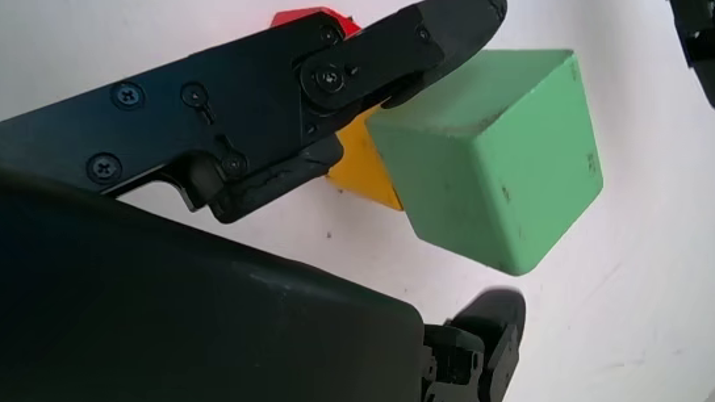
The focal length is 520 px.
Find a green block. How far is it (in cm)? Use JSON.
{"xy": [490, 156], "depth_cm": 12.4}
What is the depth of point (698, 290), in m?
0.612
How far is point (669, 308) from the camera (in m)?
0.570
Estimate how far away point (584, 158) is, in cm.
15.1
